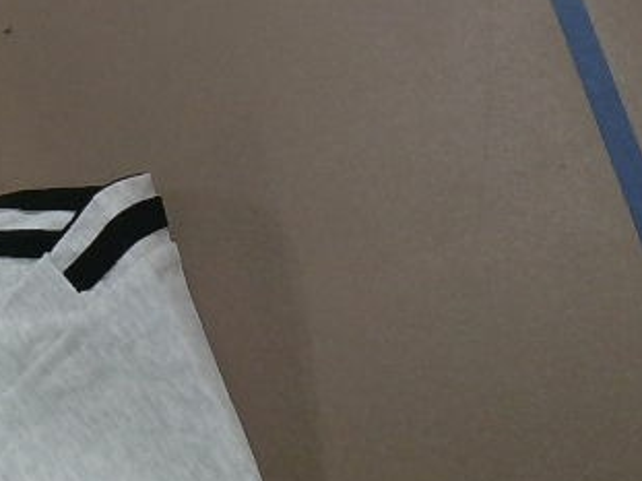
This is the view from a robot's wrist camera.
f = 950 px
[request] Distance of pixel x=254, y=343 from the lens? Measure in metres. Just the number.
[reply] 0.339
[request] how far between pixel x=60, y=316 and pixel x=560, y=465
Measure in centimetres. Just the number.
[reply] 17.3
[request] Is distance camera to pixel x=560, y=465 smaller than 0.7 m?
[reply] Yes.
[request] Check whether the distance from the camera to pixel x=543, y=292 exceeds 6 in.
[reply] Yes.
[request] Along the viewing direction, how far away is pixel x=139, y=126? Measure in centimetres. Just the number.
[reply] 38.3
